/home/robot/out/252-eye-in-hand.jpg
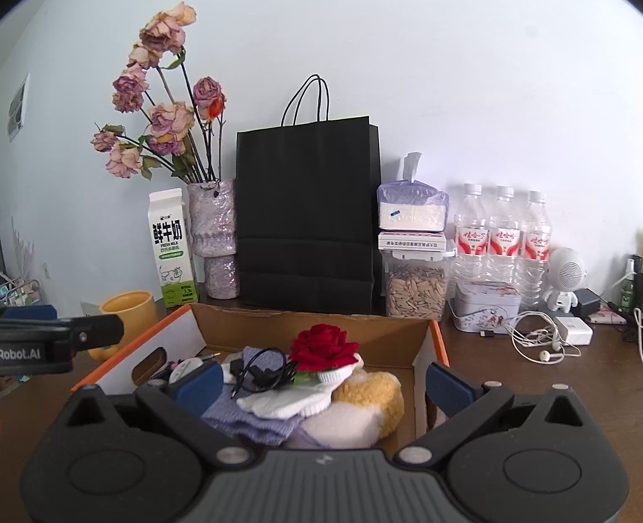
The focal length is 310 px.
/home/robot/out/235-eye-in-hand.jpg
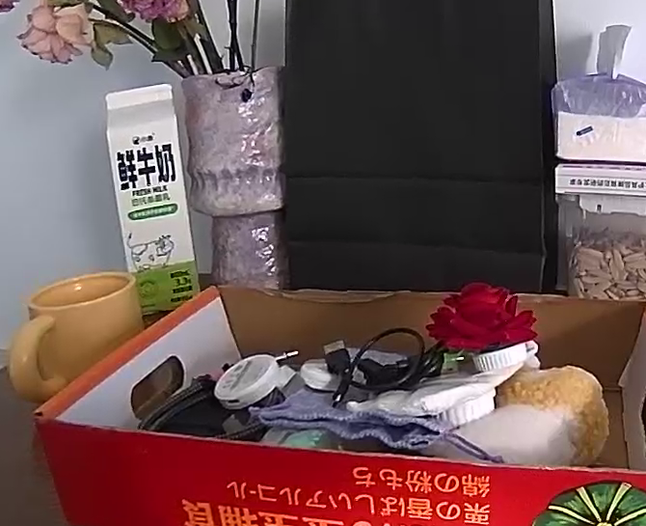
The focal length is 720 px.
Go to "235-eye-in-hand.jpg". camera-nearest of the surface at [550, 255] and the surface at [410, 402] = surface at [410, 402]
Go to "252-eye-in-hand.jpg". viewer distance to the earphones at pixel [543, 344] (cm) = 36
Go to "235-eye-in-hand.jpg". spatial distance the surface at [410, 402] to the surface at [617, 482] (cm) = 11
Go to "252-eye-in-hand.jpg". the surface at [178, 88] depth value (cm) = 64
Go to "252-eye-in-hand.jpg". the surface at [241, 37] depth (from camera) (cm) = 56
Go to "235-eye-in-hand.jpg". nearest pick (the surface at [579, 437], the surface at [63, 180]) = surface at [579, 437]
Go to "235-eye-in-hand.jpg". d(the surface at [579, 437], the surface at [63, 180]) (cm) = 84
